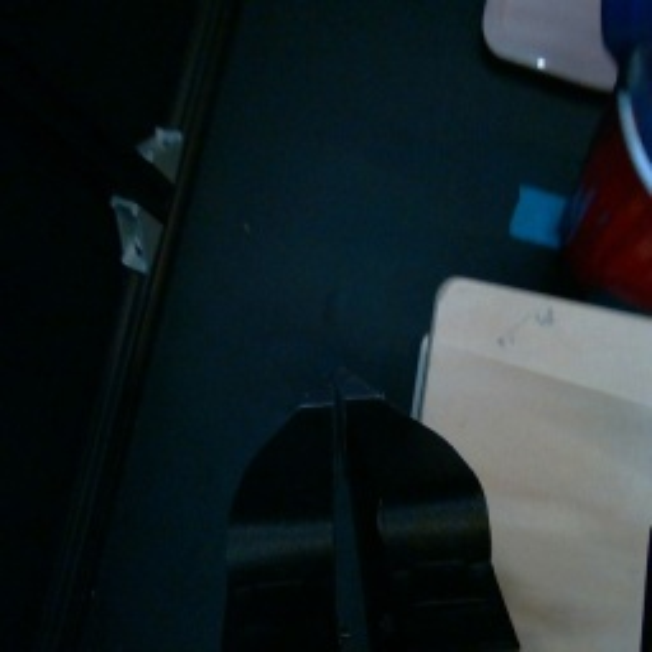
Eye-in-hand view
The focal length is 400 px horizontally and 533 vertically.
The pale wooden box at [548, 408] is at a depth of 12.6cm.
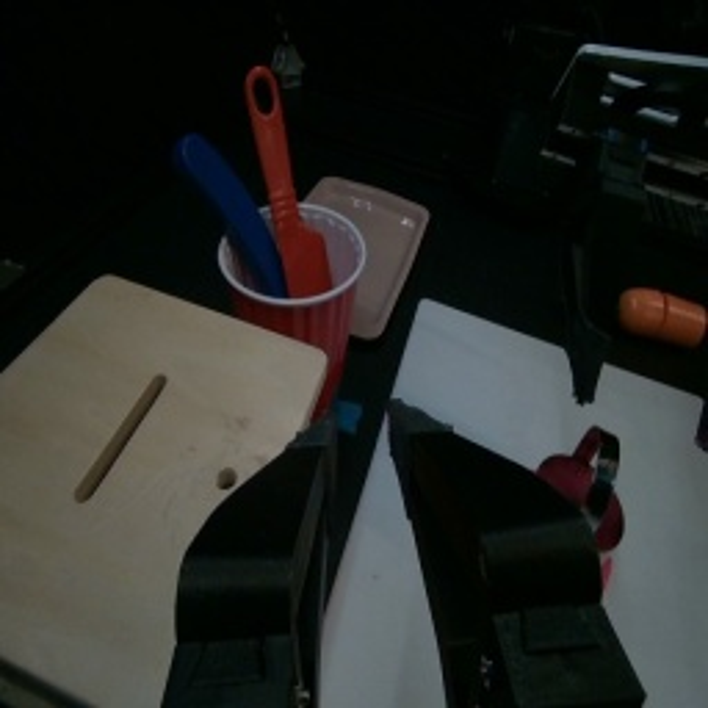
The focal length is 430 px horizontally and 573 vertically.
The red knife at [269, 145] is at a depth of 28.7cm.
